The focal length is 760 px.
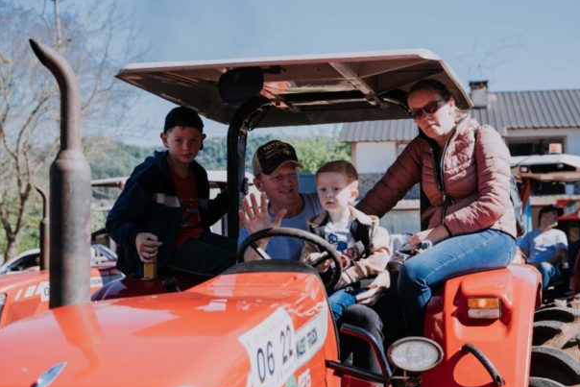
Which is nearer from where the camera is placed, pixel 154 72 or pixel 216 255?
pixel 154 72

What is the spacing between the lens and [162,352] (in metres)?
1.91

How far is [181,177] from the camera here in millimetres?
4376

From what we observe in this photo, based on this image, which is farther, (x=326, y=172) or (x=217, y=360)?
(x=326, y=172)

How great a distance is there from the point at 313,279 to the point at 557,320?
141 cm

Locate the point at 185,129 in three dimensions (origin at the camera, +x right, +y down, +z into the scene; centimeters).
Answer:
(-58, -36, 424)

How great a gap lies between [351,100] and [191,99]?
928 mm

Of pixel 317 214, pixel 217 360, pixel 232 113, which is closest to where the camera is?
pixel 217 360

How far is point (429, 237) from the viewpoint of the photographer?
11.2 ft

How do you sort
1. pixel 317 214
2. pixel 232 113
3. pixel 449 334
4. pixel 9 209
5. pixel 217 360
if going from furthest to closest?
1. pixel 9 209
2. pixel 232 113
3. pixel 317 214
4. pixel 449 334
5. pixel 217 360

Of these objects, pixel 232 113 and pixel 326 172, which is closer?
pixel 326 172

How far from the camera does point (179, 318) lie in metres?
2.19

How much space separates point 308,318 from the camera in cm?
259

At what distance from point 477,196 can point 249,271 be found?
1.25 m

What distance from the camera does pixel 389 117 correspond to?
4.84m

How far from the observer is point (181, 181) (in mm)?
4357

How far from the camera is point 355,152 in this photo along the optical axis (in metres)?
34.5

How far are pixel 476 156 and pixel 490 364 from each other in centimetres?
107

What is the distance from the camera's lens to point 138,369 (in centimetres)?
183

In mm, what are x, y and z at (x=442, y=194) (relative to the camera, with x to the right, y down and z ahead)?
(738, 5, 3680)

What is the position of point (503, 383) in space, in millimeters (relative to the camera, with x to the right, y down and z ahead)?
(816, 726, 2903)

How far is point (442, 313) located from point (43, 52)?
1.87 metres

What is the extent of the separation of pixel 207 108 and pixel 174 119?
0.32 meters
